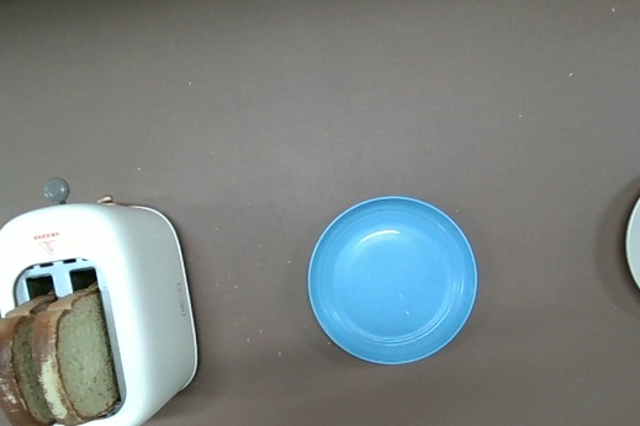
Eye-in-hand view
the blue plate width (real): 20.1 centimetres.
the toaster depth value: 45.5 centimetres.
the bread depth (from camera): 37.5 centimetres.
